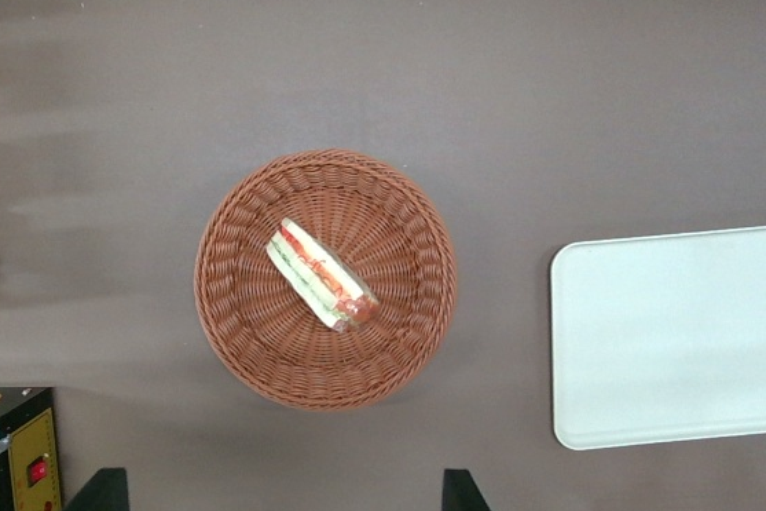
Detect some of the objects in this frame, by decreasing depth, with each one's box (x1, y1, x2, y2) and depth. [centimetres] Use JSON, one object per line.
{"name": "white rectangular tray", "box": [551, 227, 766, 450], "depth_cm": 64.7}
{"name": "brown wicker basket", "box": [194, 149, 457, 410], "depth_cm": 60.7}
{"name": "packaged bread", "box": [265, 219, 380, 332], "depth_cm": 54.9}

